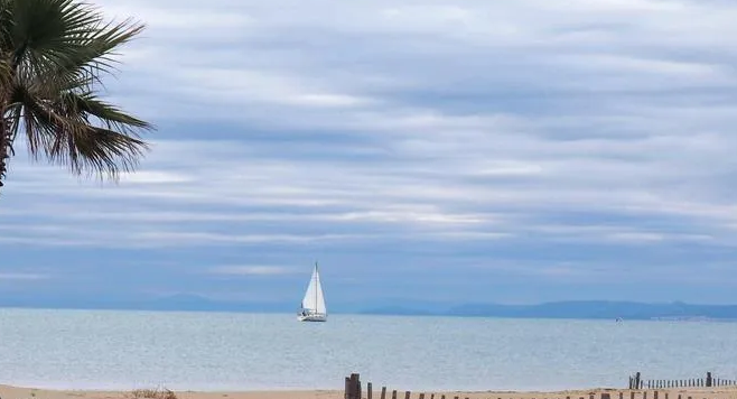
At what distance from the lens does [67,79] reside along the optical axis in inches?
578

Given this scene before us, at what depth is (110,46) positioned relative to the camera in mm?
14954

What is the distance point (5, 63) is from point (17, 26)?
1.67 feet

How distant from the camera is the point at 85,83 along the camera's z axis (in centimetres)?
1507

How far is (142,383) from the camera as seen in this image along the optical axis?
203 feet

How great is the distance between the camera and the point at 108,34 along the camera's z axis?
14.9 metres

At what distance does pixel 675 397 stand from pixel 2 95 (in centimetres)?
2865

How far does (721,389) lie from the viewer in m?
43.2

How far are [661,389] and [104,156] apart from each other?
107ft

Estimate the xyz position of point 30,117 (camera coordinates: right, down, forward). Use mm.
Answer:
(-4031, -982, 14797)

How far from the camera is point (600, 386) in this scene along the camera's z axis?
67.1 m

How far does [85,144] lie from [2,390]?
10908 mm

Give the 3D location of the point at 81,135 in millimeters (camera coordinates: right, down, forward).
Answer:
(-3482, -780, 15004)

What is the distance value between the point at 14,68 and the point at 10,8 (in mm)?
710

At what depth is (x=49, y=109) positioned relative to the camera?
14728mm

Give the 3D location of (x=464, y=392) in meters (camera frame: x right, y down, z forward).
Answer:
(3.82, 7.70, 48.68)

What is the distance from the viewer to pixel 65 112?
48.9 feet
